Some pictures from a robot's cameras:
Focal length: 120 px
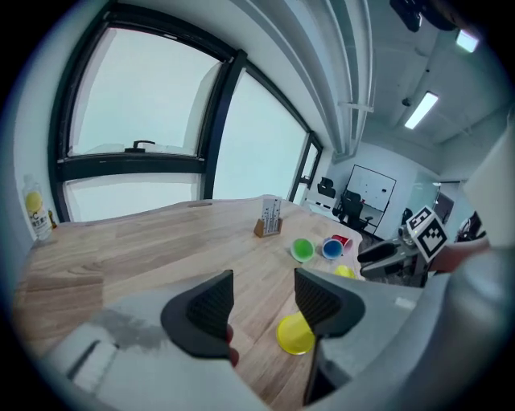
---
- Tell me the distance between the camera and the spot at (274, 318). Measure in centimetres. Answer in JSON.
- {"value_cm": 17.5}
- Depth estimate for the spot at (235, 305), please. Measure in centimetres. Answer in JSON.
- {"value_cm": 18.8}
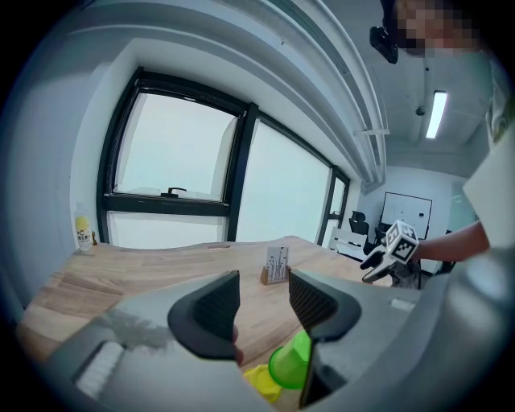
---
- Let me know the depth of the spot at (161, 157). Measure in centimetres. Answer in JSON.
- {"value_cm": 63.6}
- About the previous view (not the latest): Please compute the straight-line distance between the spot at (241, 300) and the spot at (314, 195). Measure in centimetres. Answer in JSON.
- {"value_cm": 133.3}
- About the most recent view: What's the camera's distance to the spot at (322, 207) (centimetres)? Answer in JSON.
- {"value_cm": 187.6}
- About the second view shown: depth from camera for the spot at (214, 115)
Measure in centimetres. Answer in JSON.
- {"value_cm": 73.9}
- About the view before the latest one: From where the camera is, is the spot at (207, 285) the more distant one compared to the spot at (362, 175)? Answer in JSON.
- {"value": false}
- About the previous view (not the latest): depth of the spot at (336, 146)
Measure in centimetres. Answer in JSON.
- {"value_cm": 234.1}
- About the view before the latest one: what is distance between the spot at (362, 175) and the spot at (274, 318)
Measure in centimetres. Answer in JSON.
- {"value_cm": 355.0}
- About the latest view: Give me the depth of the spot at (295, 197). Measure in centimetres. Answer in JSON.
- {"value_cm": 140.8}
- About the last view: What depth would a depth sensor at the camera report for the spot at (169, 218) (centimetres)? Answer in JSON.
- {"value_cm": 70.7}
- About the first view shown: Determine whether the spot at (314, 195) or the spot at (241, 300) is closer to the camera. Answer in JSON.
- {"value": "spot at (241, 300)"}
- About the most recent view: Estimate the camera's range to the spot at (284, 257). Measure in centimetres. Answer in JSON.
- {"value_cm": 42.4}
